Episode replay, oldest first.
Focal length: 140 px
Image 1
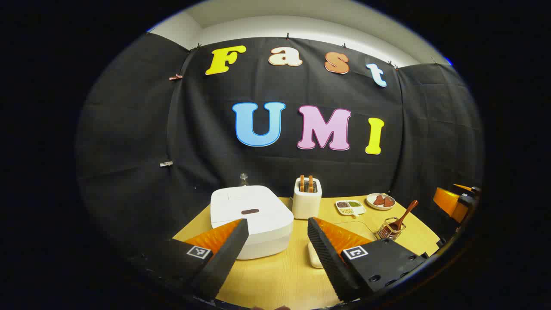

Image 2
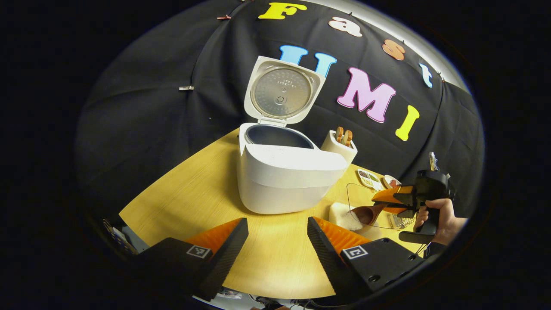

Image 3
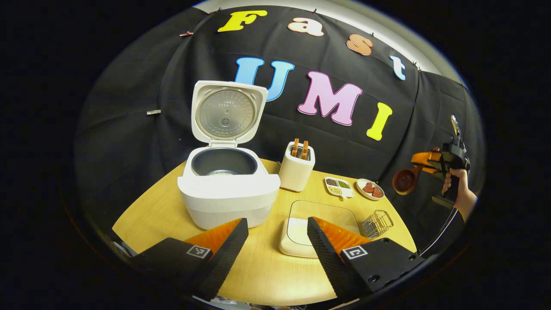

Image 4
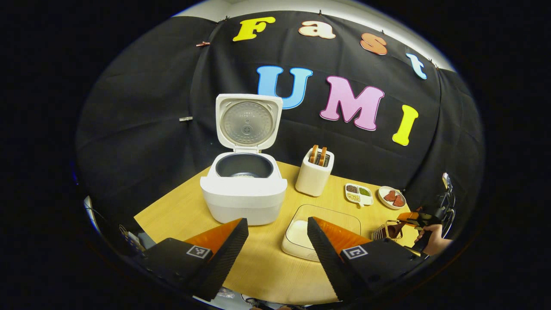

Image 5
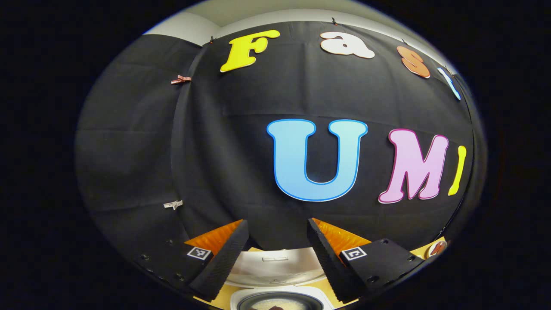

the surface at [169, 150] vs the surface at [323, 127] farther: surface at [169, 150]
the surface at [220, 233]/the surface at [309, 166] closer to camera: surface at [220, 233]
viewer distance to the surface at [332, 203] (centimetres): 41
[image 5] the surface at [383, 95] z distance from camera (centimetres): 33
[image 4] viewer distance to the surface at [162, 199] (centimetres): 39
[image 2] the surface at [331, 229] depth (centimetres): 11
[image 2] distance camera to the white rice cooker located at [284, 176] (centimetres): 23
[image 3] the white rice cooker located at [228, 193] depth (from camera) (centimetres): 23
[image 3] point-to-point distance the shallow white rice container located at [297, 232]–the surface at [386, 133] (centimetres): 91
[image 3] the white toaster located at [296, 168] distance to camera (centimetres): 52
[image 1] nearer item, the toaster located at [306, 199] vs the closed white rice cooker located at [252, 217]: closed white rice cooker
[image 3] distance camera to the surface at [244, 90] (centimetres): 38
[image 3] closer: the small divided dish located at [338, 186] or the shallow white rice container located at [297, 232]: shallow white rice container
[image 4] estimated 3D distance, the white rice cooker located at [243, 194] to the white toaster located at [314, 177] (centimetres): 33
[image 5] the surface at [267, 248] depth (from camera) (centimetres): 47
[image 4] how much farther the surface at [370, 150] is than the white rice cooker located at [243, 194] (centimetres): 40
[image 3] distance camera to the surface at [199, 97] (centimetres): 34
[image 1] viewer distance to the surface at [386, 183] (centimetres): 81
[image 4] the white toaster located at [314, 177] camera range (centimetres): 53
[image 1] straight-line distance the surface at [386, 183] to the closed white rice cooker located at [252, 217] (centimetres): 105
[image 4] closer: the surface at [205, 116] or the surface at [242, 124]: surface at [242, 124]
